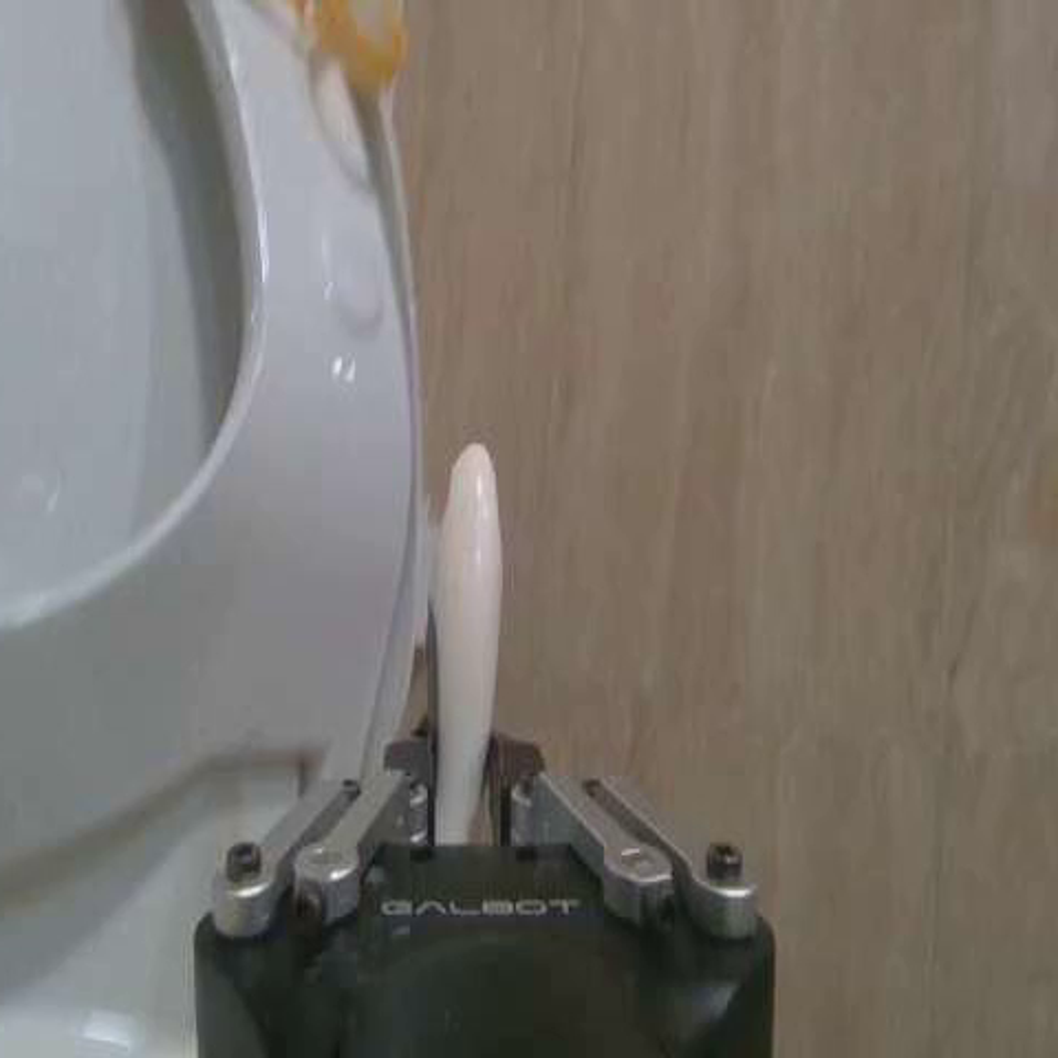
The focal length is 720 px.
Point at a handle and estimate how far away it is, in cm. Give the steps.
Position in the image: (466, 640)
Edge pixels: (437, 644), (499, 644)
Size in the image = 499 - 437 = 62 px
Physical size: about 1.8 cm
Distance from the camera = focal length * physical size / size in the image = 720 * 1.8 / 62 = 20.9 cm
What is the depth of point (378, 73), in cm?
34.9
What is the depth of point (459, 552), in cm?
20.9
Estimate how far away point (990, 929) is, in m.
0.38
